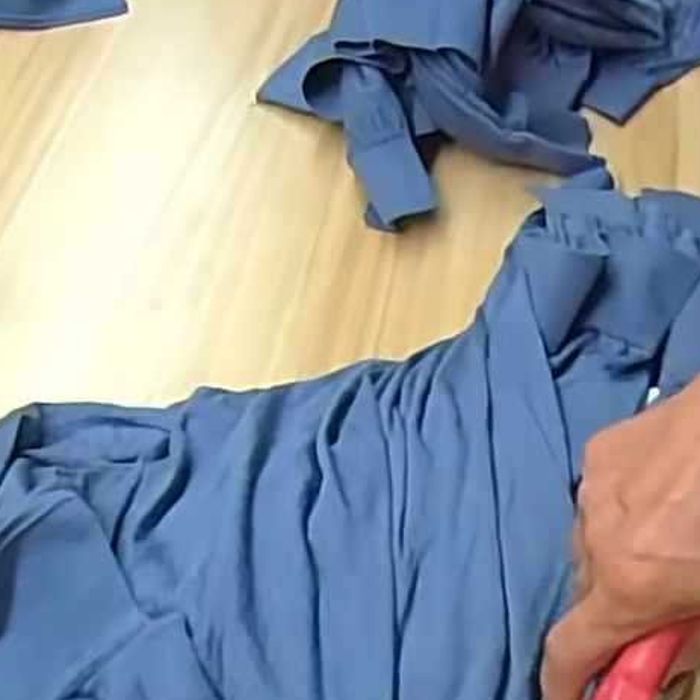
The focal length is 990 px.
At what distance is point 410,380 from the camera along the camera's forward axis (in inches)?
21.38

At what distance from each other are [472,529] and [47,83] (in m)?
0.470

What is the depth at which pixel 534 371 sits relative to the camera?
1.678 ft

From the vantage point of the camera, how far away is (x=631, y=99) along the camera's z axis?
0.737 meters

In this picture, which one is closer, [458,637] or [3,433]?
[458,637]

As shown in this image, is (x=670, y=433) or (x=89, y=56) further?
(x=89, y=56)

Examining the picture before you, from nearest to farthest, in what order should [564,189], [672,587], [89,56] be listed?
[672,587]
[564,189]
[89,56]

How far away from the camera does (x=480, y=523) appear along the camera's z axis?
46.3 centimetres

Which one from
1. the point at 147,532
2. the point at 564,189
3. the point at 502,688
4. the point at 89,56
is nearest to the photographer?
the point at 502,688

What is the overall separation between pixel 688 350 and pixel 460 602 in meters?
0.191

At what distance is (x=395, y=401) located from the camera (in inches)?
21.05

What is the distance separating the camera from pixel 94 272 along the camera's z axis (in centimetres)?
63.3

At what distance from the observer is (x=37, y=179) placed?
0.673 metres

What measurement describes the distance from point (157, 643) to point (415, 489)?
13.6 cm

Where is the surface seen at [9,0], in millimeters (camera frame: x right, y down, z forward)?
(-253, -260, 720)

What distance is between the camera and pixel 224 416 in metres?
0.541

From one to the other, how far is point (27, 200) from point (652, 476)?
0.472 meters

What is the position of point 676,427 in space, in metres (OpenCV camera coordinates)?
(0.115, 0.027, 0.349)

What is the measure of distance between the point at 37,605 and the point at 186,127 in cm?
39.1

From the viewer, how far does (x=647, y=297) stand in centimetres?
52.5

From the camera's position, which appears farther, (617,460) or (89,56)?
(89,56)

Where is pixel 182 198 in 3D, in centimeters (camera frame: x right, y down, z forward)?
(-11.6, -10.5, 67.8)

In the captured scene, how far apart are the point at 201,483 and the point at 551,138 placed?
35.9cm
